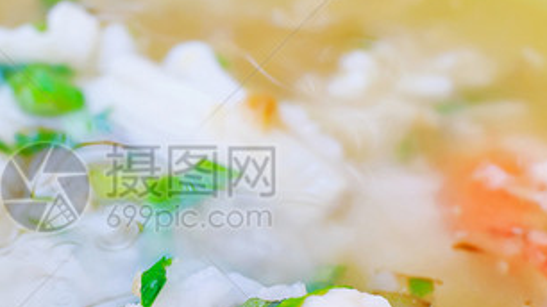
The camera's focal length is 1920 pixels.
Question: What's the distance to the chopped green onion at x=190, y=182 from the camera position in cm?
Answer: I'd estimate 27.8 cm.

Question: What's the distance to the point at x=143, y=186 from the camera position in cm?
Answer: I'd estimate 27.9 cm.

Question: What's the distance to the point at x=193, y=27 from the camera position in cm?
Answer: I'd estimate 32.5 cm.

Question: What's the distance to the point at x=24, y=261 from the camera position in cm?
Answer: I'd estimate 26.4 cm.

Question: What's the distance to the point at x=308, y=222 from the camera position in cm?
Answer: I'd estimate 27.4 cm.

